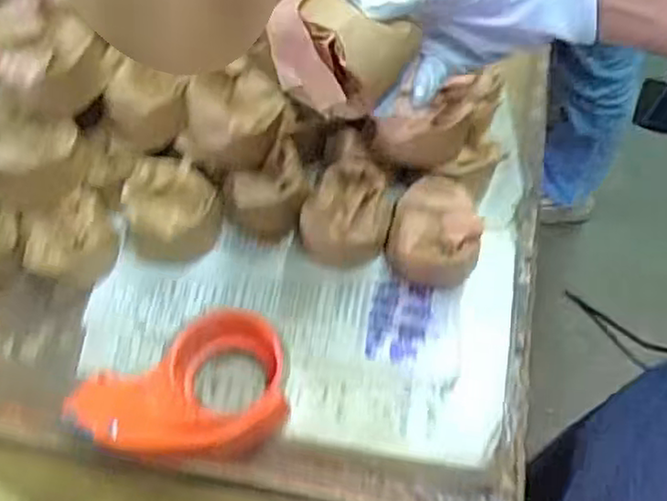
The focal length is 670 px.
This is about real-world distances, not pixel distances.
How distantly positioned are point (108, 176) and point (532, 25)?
365 mm

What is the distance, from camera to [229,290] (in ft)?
1.845

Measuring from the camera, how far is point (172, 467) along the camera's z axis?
49.2 centimetres

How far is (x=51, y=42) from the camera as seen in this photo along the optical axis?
51.3cm

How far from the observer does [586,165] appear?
1.489 meters

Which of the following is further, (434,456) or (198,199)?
(198,199)

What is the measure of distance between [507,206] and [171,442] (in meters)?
0.337

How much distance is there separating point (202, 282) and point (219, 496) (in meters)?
0.172

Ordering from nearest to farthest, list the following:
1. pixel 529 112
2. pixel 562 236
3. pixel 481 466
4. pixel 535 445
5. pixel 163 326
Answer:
pixel 481 466 → pixel 163 326 → pixel 529 112 → pixel 535 445 → pixel 562 236

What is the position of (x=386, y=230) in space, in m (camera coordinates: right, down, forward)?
(0.044, -0.016, 0.561)

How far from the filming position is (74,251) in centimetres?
53.6

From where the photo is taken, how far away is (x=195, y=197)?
553 mm

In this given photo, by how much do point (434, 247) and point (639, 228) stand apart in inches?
44.38

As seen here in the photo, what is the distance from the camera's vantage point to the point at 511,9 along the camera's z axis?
0.372 metres

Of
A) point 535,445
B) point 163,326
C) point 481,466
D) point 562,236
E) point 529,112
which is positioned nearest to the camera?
point 481,466

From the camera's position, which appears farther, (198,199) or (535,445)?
(535,445)

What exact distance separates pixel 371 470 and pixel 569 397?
980 mm

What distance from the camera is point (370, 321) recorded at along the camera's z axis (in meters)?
0.547

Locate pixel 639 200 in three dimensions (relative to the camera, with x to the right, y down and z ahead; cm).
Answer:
(66.6, -10.9, 147.3)

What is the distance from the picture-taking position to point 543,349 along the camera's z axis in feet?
4.569

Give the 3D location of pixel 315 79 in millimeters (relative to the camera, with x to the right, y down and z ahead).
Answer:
(-10, -94, 371)

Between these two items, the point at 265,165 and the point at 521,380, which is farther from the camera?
the point at 265,165
